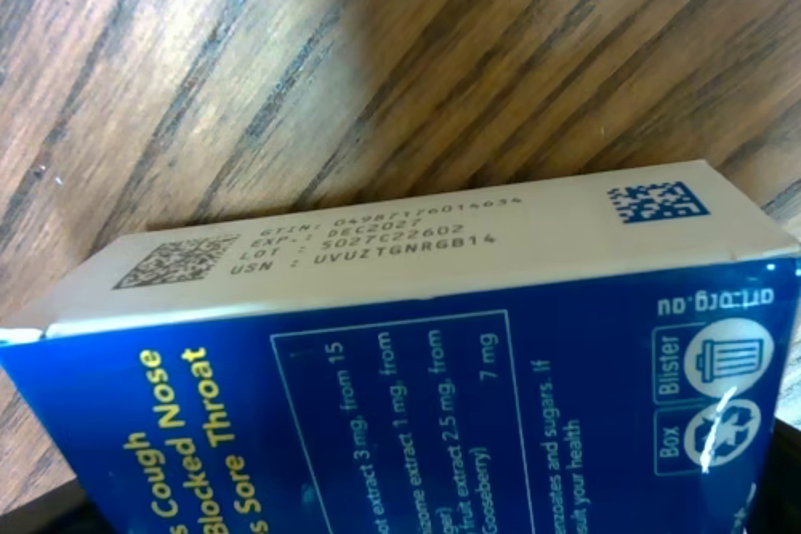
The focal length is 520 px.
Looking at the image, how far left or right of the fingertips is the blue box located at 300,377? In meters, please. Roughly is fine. 0.02 m to the left.
